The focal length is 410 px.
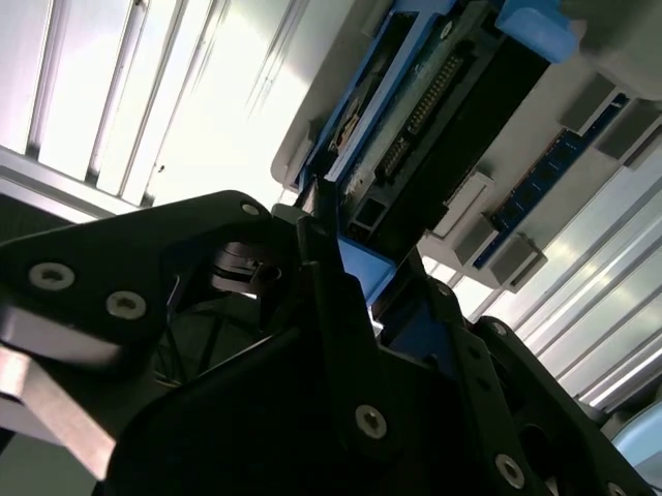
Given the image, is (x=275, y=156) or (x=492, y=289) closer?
(x=275, y=156)

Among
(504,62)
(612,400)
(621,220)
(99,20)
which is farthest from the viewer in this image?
(612,400)

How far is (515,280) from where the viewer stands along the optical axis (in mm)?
301

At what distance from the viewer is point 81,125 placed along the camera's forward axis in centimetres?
27.0

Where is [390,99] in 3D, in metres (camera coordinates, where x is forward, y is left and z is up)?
(0.134, -0.020, 0.048)

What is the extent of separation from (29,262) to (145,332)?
22 millimetres

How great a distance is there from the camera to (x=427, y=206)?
4.66 inches

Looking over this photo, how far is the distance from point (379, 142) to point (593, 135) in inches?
7.24

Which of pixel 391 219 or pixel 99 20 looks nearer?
pixel 391 219

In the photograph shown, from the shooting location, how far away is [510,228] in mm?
274

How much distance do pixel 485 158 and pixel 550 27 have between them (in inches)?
7.43

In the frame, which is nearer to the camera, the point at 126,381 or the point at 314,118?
the point at 126,381

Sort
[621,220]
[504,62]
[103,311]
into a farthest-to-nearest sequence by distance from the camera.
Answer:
[621,220]
[504,62]
[103,311]

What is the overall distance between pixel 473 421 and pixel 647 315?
1.238 feet

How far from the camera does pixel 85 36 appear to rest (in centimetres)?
24.4

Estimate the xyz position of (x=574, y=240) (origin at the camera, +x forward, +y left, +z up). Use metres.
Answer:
(0.317, -0.191, 0.005)

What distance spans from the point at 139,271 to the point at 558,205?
11.81 inches

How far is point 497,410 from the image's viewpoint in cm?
7.9

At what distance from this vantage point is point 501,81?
0.336 feet

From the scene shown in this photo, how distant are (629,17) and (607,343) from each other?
345 mm

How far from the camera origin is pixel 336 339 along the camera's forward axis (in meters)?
0.08

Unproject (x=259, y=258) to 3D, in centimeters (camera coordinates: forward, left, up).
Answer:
(10.7, 1.8, -0.3)

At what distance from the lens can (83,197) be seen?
11.62 inches
